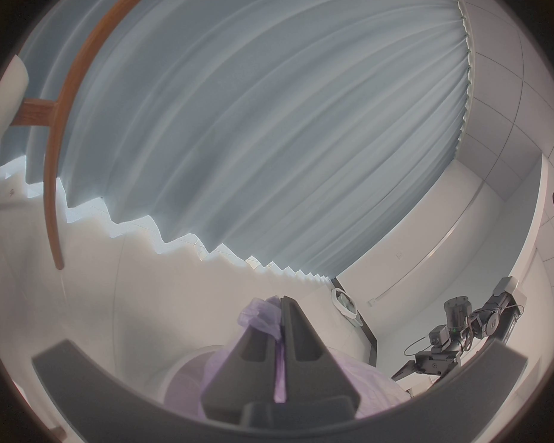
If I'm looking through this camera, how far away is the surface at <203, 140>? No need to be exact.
382 mm
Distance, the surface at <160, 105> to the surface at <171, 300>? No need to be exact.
570 mm
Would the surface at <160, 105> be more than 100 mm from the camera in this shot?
yes
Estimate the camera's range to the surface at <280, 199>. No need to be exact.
682 mm
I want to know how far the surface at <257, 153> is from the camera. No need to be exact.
479 mm
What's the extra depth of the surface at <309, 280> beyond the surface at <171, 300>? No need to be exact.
963 mm
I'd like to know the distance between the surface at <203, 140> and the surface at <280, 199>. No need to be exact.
396 mm
